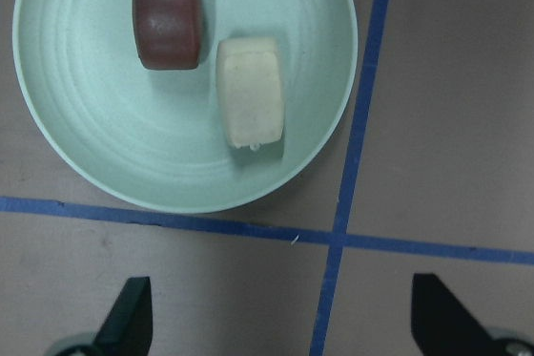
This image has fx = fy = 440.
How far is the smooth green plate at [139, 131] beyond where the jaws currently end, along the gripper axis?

0.131 metres

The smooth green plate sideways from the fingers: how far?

left by 0.081 metres

